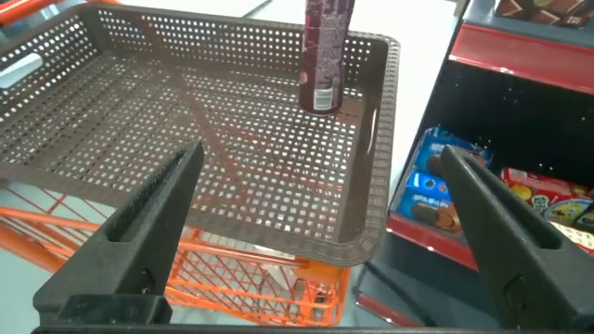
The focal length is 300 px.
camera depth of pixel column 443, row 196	58.4 centimetres
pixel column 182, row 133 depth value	42.6 centimetres
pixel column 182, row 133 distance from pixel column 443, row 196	48.2 centimetres
